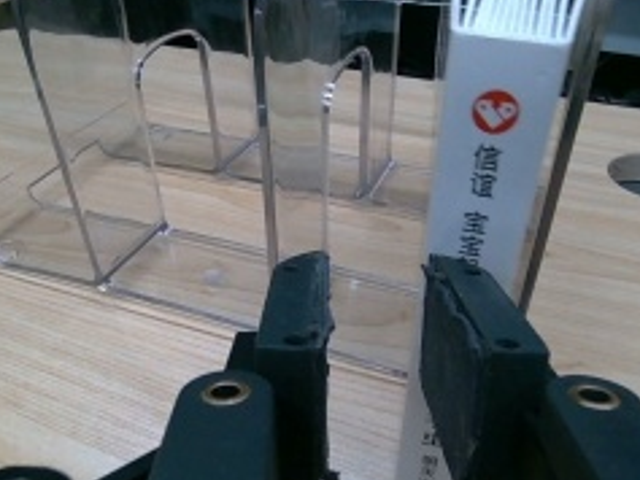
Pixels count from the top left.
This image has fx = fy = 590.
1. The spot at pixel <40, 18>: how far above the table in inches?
4.3 in
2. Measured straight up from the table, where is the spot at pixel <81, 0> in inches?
4.2 in
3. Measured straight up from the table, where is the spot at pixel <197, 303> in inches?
0.0 in
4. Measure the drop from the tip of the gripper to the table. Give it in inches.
3.2 in
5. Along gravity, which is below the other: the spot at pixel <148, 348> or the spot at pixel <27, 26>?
the spot at pixel <148, 348>
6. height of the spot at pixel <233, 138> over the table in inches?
0.9 in
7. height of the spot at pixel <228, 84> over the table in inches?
1.9 in
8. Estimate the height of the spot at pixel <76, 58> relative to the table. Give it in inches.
3.6 in
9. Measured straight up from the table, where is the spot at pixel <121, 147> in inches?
2.1 in
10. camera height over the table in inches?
6.3 in
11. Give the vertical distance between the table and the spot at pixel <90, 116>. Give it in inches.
2.9 in
